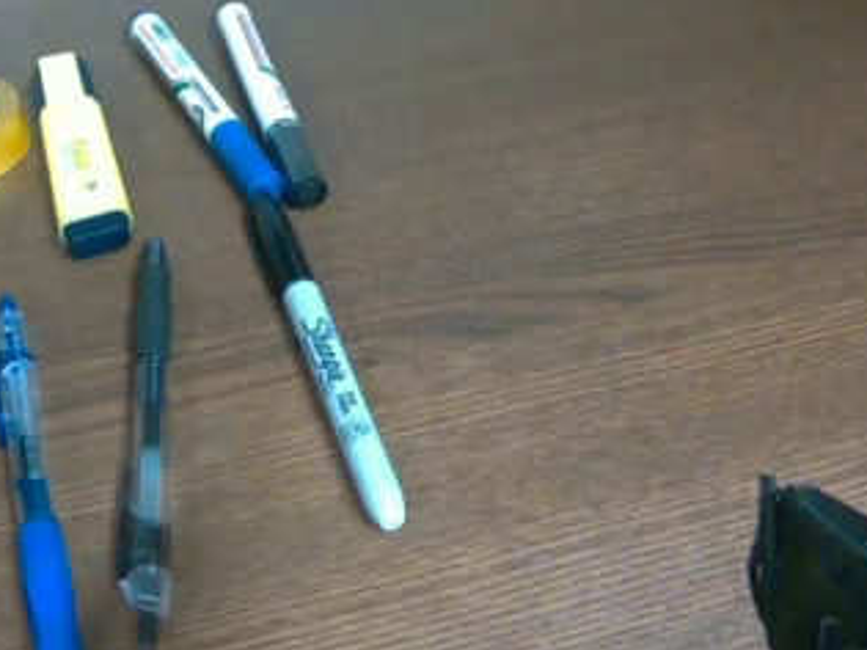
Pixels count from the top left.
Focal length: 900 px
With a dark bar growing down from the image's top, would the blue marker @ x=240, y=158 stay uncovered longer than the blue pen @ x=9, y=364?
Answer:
No.
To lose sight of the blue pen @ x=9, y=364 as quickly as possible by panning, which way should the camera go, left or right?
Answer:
Right.
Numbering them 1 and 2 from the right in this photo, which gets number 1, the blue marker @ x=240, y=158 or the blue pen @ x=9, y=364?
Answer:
The blue marker.
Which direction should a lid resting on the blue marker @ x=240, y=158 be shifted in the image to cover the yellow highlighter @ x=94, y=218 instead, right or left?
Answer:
Left.
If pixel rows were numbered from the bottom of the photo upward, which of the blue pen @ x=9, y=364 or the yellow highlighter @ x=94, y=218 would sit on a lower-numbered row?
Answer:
The blue pen.
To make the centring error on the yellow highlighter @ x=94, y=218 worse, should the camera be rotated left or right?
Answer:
Right.
